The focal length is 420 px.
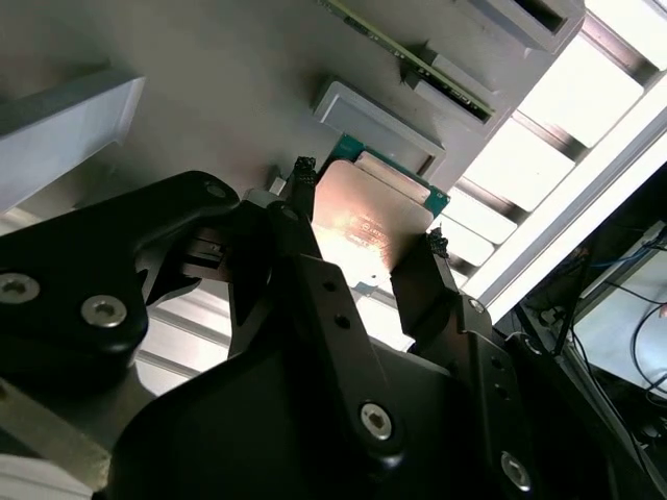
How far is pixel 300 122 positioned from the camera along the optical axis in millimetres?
181

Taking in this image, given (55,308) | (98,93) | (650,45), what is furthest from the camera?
(650,45)

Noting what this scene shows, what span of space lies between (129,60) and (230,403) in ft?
0.527

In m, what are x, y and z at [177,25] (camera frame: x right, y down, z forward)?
(-0.061, -0.088, 0.161)

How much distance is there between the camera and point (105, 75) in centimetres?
16.0

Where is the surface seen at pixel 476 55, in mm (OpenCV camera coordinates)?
(59, -78, 166)

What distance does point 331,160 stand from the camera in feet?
0.438

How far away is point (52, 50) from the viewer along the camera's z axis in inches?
6.55

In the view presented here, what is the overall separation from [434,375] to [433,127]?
4.94 inches

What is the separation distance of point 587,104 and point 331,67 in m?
0.116

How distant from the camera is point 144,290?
3.61 inches

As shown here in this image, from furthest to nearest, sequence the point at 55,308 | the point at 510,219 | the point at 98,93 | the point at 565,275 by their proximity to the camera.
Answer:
the point at 565,275, the point at 510,219, the point at 98,93, the point at 55,308

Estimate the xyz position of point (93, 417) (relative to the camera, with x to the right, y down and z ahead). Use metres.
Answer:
(-0.034, 0.024, 0.059)

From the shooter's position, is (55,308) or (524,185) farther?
(524,185)

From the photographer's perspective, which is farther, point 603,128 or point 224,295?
point 224,295

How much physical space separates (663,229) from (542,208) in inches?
35.99

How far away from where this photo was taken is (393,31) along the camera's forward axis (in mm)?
162

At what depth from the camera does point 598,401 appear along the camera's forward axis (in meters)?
1.010

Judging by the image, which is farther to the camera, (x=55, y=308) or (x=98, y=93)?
(x=98, y=93)

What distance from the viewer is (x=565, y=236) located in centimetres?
21.9

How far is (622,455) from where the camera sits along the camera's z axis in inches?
3.28

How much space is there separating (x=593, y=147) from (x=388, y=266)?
12.3cm

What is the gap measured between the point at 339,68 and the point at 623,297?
1296 millimetres
